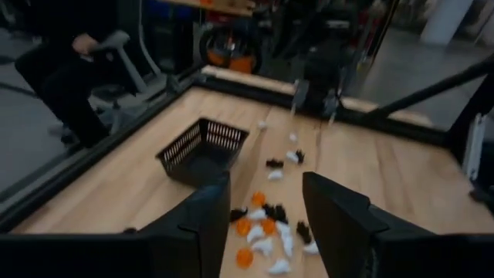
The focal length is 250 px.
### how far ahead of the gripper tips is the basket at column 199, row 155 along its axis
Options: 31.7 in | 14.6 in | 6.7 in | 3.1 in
14.6 in

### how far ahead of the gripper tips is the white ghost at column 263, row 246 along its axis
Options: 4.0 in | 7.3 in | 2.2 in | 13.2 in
7.3 in

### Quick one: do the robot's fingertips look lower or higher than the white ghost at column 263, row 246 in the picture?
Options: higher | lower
higher

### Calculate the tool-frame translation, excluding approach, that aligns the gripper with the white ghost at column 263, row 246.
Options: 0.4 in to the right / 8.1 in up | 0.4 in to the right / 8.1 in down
0.4 in to the right / 8.1 in down

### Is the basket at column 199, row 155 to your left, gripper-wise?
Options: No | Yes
Yes

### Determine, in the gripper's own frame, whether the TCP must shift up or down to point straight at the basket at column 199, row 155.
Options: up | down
down

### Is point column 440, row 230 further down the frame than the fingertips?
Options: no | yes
yes

